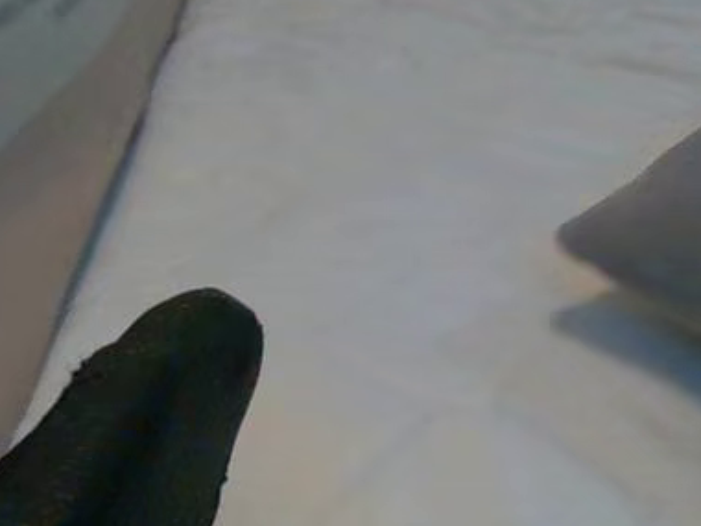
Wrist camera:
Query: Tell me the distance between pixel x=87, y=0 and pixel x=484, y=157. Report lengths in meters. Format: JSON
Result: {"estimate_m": 0.354}
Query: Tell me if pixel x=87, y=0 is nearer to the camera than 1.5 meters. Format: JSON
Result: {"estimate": true}
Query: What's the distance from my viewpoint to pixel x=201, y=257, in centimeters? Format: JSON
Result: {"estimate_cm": 50.2}
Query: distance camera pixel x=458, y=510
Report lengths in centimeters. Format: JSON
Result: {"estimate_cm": 31.3}
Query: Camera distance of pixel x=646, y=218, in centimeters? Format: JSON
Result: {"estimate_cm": 31.9}
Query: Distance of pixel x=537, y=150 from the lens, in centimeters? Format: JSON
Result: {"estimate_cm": 54.8}
